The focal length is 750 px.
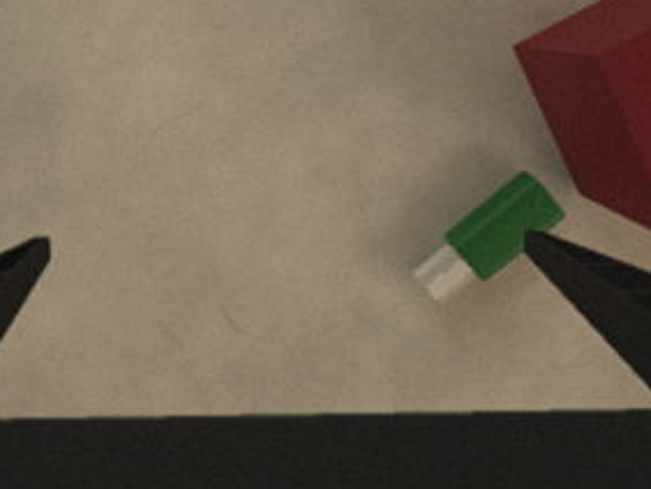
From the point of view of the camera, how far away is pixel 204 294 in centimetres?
24.6

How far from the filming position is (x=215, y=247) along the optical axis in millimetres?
241

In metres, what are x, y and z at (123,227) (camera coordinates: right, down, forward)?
(-0.065, -0.005, 0.235)

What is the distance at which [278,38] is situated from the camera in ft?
0.73

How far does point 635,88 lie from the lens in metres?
0.19

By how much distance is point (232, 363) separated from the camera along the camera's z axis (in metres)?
0.25

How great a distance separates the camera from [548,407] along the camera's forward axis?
0.28 m

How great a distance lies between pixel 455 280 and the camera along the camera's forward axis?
0.24 meters

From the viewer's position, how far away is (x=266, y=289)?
9.77 inches

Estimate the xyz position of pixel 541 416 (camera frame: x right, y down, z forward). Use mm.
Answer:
(16, 13, 62)

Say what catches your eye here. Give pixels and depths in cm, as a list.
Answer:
- plug [490,236]: 23.8 cm
